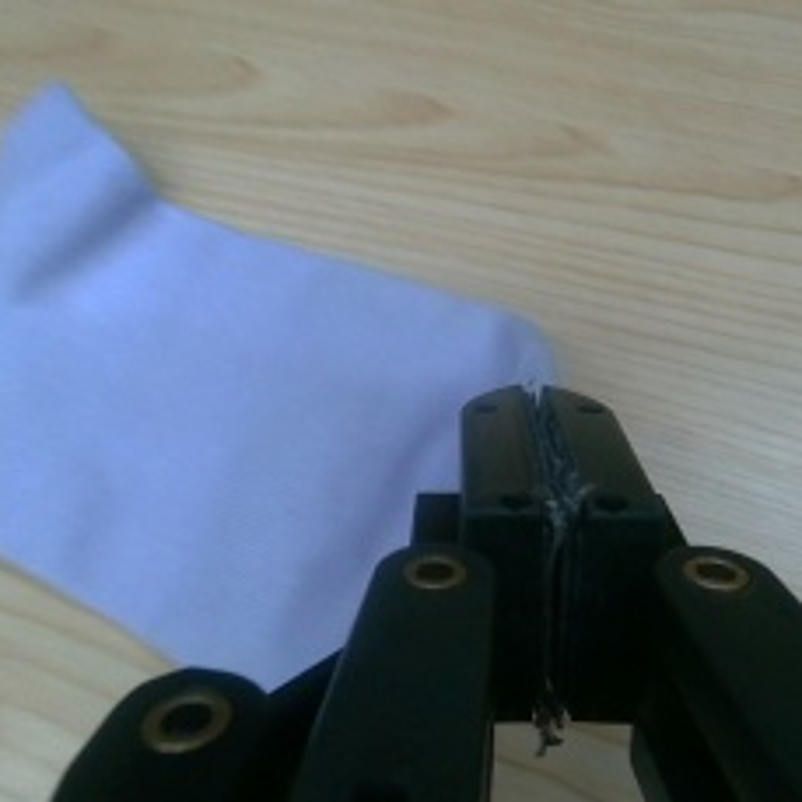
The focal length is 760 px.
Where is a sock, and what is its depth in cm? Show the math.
Location: (50, 365)
Opposite edges: (25, 565), (199, 217)
Span in pixels = √((199 − 25)² + (565 − 217)²) = 389 px
True span ≈ 8.2 cm
Depth = focal length × true span ÷ span in pixels = 760 × 8.2 ÷ 389 = 16.0 cm
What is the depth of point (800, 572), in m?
0.137
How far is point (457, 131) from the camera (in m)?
0.180
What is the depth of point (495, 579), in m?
0.071
